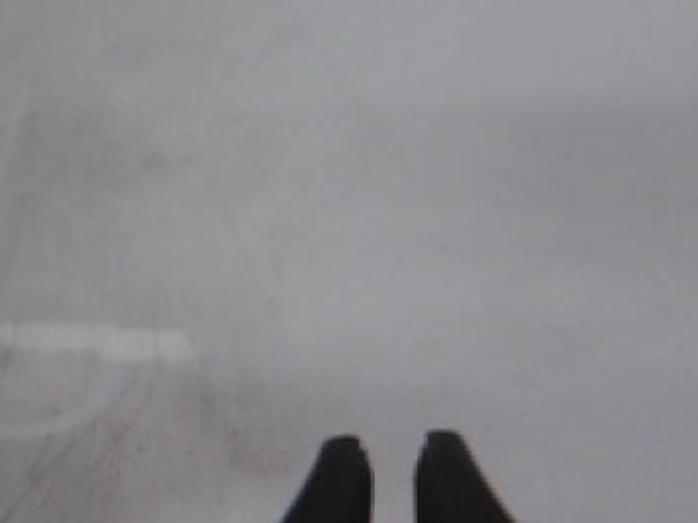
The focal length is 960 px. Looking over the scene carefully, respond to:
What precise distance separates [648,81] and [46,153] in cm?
16.4

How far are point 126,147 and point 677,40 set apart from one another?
145 mm

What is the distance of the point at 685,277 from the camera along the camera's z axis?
21.6 cm

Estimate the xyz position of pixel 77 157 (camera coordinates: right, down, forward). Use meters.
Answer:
(-0.075, -0.029, 0.270)

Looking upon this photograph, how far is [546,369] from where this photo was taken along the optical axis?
0.23 meters

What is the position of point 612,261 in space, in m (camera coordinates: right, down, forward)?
(0.062, 0.000, 0.221)

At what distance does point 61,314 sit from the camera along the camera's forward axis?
0.889ft

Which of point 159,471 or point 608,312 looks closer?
point 608,312

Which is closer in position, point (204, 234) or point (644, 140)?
point (644, 140)

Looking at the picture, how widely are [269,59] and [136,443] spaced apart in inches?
4.29

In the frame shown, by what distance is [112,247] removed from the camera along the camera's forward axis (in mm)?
266

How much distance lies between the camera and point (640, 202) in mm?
219

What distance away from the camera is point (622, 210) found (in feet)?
0.72

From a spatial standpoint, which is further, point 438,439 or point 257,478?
point 257,478

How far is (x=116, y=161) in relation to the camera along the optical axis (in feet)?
0.87

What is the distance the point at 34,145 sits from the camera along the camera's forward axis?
0.901 ft

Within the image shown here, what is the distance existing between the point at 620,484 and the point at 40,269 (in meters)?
0.17

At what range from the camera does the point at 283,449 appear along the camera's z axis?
0.25 meters

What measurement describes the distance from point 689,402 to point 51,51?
193 millimetres

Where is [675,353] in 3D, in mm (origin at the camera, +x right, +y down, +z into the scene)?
(75, 21, 217)

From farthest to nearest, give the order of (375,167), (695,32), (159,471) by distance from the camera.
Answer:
(159,471) > (375,167) > (695,32)

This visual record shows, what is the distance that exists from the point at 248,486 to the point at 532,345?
84mm

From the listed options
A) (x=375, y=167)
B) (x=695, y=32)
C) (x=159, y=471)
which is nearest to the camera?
(x=695, y=32)
